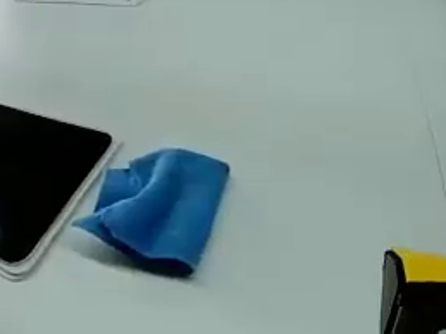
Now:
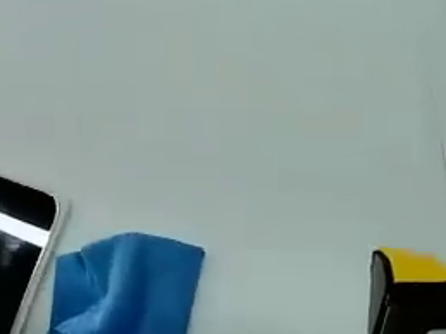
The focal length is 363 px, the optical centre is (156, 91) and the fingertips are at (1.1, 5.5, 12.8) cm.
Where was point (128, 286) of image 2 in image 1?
[166, 183]
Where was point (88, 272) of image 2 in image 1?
[133, 176]
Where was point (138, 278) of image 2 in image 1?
[175, 175]
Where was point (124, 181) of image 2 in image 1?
[166, 131]
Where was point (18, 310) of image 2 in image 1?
[63, 208]
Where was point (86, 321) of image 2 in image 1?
[129, 202]
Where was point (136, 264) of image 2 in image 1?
[175, 166]
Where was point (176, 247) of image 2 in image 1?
[207, 161]
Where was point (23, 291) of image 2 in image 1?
[70, 195]
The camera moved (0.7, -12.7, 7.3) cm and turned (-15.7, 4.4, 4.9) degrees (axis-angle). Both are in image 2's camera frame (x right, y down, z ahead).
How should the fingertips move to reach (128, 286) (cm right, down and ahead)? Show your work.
In image 1: (166, 183)
Lens distortion: too large to triangulate
Depth ≈ 19.6 cm
Right of the camera ≈ -1.7 cm
Down from the camera ≈ 11.8 cm
From the fingertips = (right, down, depth) - fingertips = (-1.7, 11.8, 19.6) - (1.1, 5.5, 12.8) = (-2.8, 6.3, 6.8) cm
Between the fingers? no
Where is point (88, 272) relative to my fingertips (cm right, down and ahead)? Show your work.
In image 1: (133, 176)
Lens distortion: too large to triangulate
Depth ≈ 21.6 cm
Right of the camera ≈ -4.5 cm
Down from the camera ≈ 12.1 cm
From the fingertips = (right, down, depth) - fingertips = (-4.5, 12.1, 21.6) - (1.1, 5.5, 12.8) = (-5.6, 6.6, 8.8) cm
Between the fingers? no
